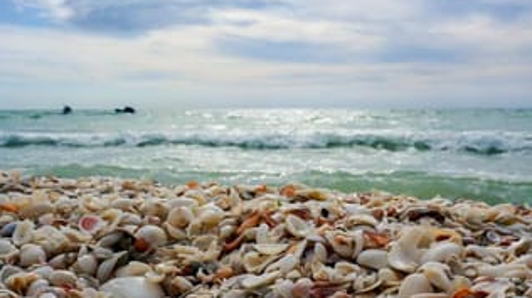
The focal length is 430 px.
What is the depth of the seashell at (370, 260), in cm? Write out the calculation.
Edges: (356, 259), (388, 259)
Real span ≈ 2.6 cm
Apparent span = 388 - 356 = 32 px
Distance from the camera = focal length * real span / apparent span = 430 * 2.6 / 32 = 34.9 cm
